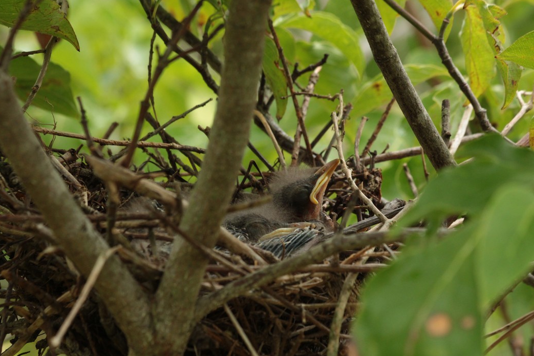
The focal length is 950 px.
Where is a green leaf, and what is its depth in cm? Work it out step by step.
Position in the image: (476, 181)
Edges: (399, 225), (533, 152)
Size in the image = √((533 - 399)² + (225 - 152)²) = 153 px
Actual size ≈ 7.3 cm
Distance = focal length · actual size / size in the image = 950 · 7.3 / 153 = 45.3 cm
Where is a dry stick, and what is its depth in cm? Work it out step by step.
Position in the image: (284, 269)
Edges: (196, 306), (387, 234)
Size in the image = √((387 - 196)² + (306 - 234)²) = 204 px
Actual size ≈ 11.6 cm
Distance = focal length · actual size / size in the image = 950 · 11.6 / 204 = 54.0 cm
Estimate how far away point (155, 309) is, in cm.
55.1
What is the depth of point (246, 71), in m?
0.50
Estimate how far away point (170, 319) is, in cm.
55.0
